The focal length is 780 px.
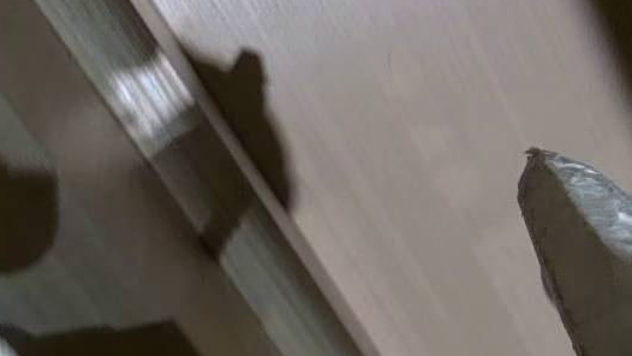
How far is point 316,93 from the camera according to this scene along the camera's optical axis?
314 millimetres

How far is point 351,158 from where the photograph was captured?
0.326 m

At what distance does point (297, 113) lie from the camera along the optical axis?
31.5cm

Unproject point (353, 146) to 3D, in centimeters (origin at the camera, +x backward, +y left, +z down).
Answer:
(-32.4, -1.4, -1.2)

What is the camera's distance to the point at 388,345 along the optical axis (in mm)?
353

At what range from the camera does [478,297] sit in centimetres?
36.1

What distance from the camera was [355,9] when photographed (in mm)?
310

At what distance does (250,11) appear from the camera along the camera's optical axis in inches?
11.88

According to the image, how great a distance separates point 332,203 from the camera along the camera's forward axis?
0.329m

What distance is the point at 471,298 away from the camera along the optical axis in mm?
360

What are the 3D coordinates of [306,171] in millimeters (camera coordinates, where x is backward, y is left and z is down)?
(-322, 5, -2)

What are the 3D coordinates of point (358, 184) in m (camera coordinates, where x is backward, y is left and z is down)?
(-0.330, -0.016, 0.003)
